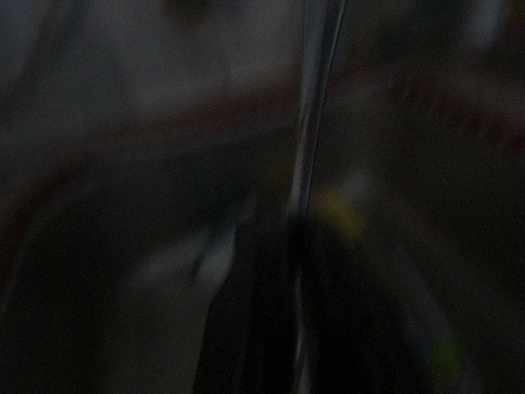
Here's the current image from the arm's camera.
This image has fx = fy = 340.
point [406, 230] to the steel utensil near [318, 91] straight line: 13.7 inches.
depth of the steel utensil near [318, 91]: 3.2 inches.
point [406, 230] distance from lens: 15.2 inches.
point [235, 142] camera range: 14.0 inches.
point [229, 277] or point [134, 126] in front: Point [229, 277].
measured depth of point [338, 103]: 14.4 inches.
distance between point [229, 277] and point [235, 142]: 11.7 inches.
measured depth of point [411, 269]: 14.0 inches.
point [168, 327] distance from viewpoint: 14.0 inches.
